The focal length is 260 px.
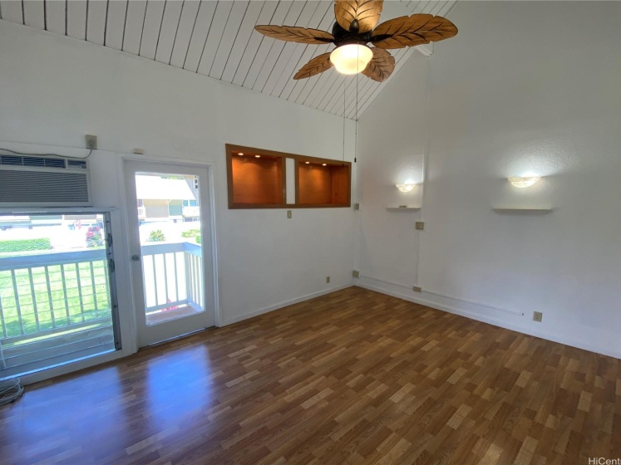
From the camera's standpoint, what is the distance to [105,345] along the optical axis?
279cm

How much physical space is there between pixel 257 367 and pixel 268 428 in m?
0.76

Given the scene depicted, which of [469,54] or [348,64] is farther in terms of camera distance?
[469,54]

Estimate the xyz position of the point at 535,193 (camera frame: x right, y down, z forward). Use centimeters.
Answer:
(269, -47, 317)

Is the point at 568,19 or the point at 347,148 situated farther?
the point at 347,148

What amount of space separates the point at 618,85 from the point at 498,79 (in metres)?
1.10

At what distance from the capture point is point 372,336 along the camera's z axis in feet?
10.7

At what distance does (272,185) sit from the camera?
4.19m

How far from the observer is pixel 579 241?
2.95 metres

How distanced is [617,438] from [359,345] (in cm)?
199

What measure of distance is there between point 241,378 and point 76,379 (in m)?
1.55

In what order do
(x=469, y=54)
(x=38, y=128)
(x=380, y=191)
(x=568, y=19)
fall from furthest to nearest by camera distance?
1. (x=380, y=191)
2. (x=469, y=54)
3. (x=568, y=19)
4. (x=38, y=128)

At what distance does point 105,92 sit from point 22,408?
2.83 metres

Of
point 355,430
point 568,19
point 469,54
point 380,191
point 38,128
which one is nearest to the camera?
point 355,430

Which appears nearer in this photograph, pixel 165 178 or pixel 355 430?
pixel 355 430

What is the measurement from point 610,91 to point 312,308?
168 inches

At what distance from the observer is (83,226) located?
102 inches

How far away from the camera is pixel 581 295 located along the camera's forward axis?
9.80ft

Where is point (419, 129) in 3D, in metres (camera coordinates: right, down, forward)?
(1.68, -1.59, 4.08)

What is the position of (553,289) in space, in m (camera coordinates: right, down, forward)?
(2.87, 0.67, 3.15)

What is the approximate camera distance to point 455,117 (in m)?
3.72

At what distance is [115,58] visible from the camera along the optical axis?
2.58 m

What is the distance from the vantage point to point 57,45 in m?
2.32
